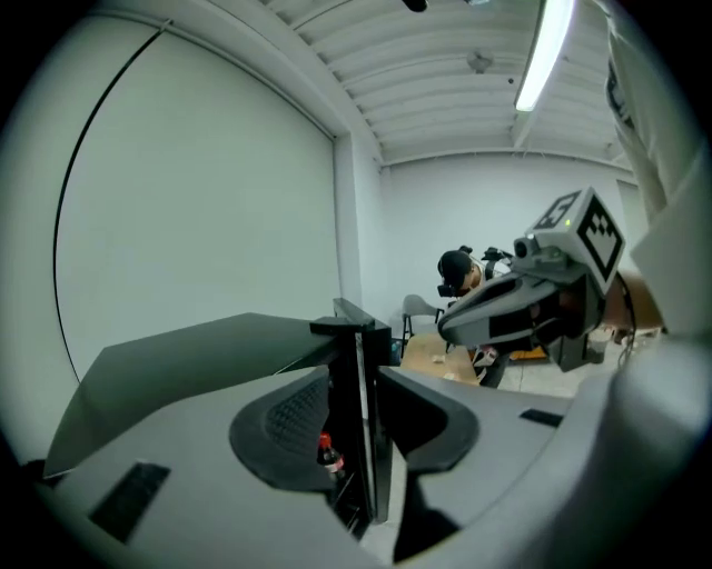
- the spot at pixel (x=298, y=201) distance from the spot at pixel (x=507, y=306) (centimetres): 133.4
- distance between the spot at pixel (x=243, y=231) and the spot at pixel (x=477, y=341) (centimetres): 101.4
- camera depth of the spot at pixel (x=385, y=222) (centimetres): 236.6
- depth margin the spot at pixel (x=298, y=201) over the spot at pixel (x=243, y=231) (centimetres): 36.9
